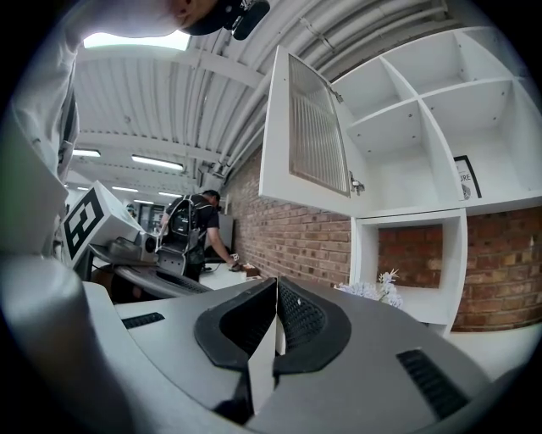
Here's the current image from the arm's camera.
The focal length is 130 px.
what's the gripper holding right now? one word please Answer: nothing
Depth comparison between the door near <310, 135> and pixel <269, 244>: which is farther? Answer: pixel <269, 244>
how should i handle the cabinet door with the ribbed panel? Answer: hold it by the edge of its frame and swing it gently on its hinges, without pushing on the ribbed panel.
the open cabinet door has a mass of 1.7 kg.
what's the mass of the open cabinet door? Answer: 1.7 kg
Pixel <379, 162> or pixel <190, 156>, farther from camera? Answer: pixel <190, 156>
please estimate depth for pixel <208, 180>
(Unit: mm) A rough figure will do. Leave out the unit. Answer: 3232
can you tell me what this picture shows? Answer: a wrist camera view of black gripper jaws in a room with a brick wall, white shelving with an open cabinet door, and a person leaning over a surface in the background.
